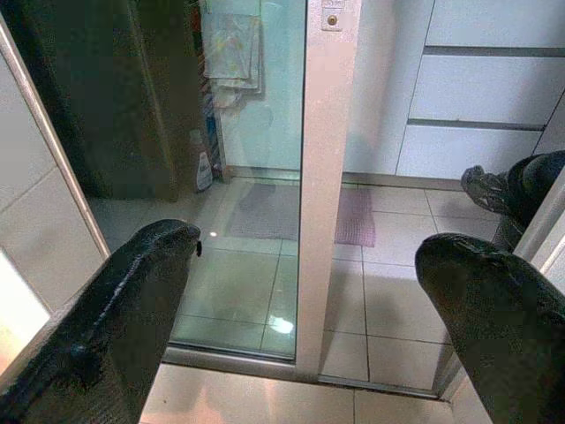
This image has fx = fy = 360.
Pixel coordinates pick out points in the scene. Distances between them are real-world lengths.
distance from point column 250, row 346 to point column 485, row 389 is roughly 84.6 cm
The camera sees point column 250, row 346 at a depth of 86.0 cm.
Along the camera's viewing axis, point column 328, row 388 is 82.9 cm out.
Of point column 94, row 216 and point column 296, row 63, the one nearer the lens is point column 296, row 63.
